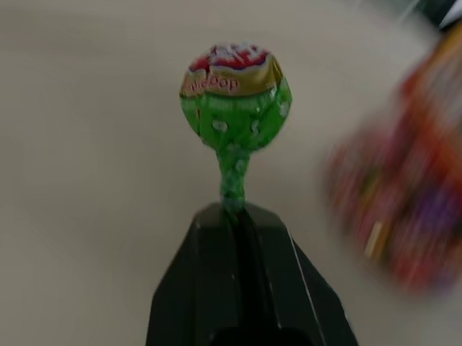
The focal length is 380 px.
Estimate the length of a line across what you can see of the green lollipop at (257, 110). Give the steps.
Actual size ≈ 2.8 cm
Edges: (199, 137), (291, 95)
Apparent size = √((291 − 199)² + (137 − 95)²) = 101 px
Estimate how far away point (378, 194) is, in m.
0.235
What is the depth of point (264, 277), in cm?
6.6
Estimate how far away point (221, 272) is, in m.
0.065
